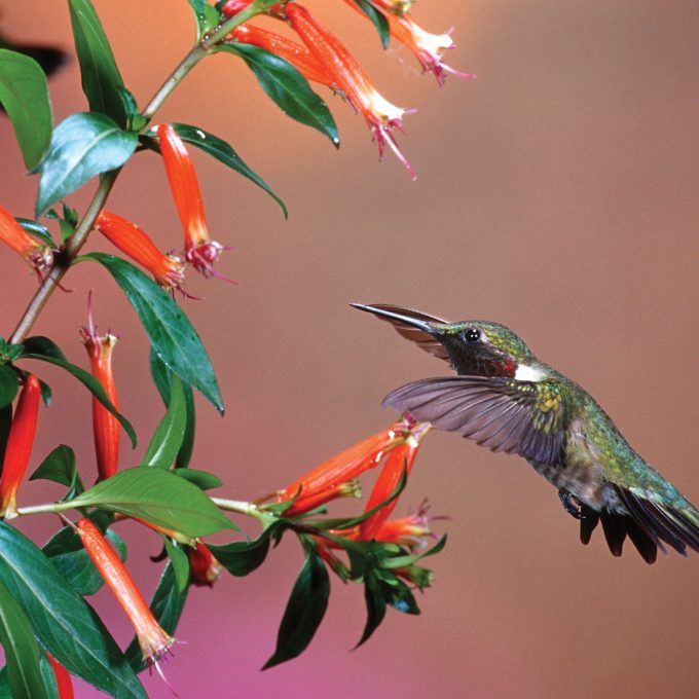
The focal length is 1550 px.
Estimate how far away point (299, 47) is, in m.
0.281
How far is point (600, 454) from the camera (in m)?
0.344
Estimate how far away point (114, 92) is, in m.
0.267
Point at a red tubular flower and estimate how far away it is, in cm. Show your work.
Pixel: (99, 411)
Opposite edges: (90, 308), (109, 477)
Size in pixels = √((109 - 90)² + (477 - 308)²) = 170 px
Real size ≈ 3.2 cm
Depth = focal length · real size / size in pixels = 1550 · 3.2 / 170 = 29.2 cm
